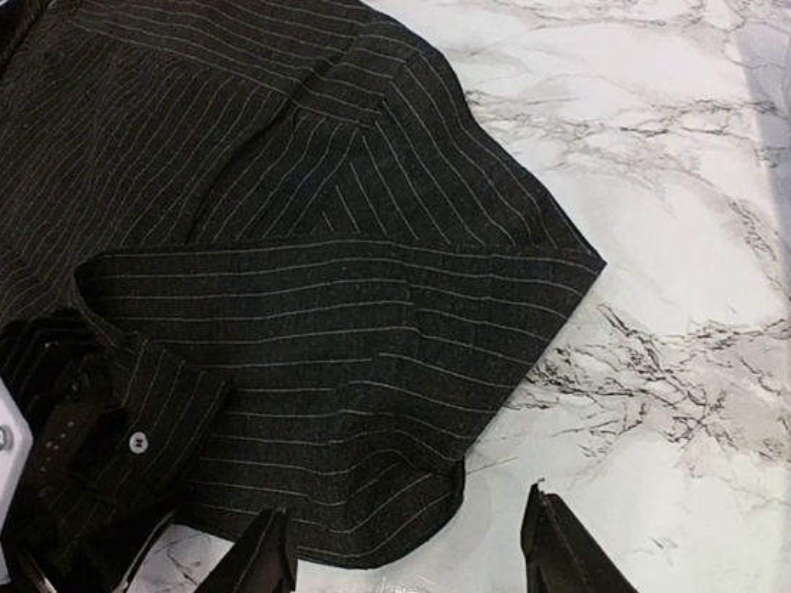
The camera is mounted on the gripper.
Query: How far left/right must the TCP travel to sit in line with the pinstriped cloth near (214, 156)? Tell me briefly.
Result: From here, 4.1 inches left.
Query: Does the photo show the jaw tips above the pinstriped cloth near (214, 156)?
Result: No.
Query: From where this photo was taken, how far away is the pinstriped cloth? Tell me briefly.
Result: Roughly 10.7 inches from the viewpoint.
